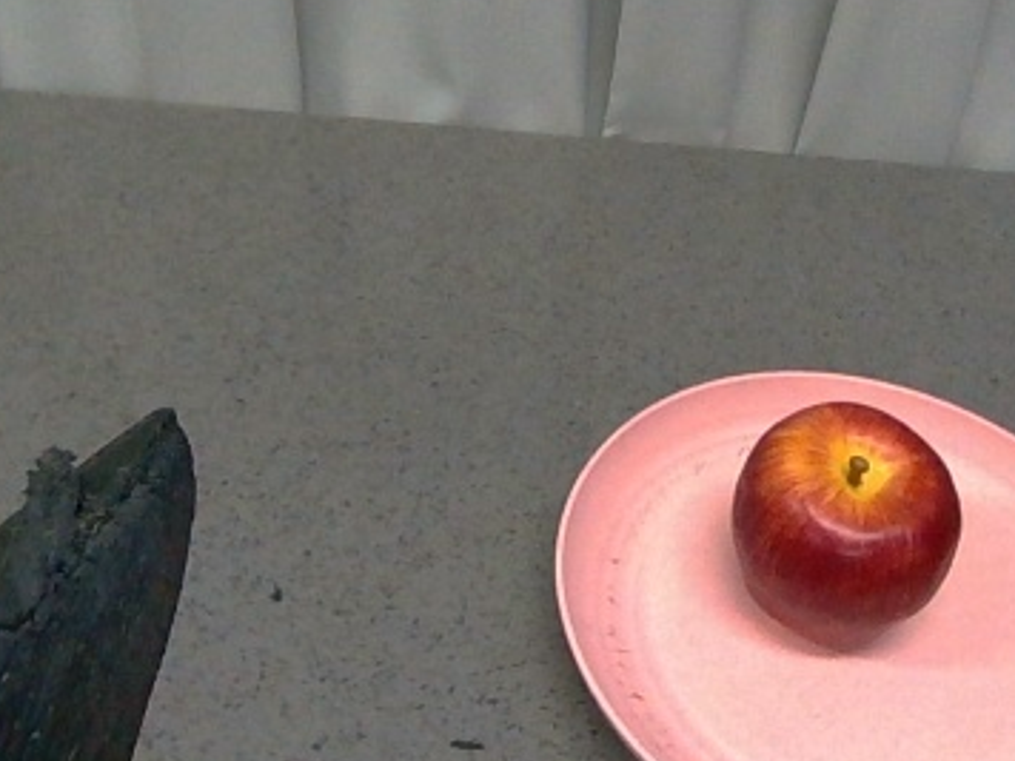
<question>Do you think the glossy dark-red apple is too wide for the gripper fingers if they open to 3 centimeters? Return a boolean.</question>
<answer>true</answer>
<question>what move in the camera's directions, left/right, up/down and forward/back, gets the glossy dark-red apple at pixel (x=845, y=523) to where the salmon-pink plate at pixel (x=925, y=756) is?</question>
<answer>2.7 centimeters to the right, 7.8 centimeters down, 0.2 centimeters back</answer>
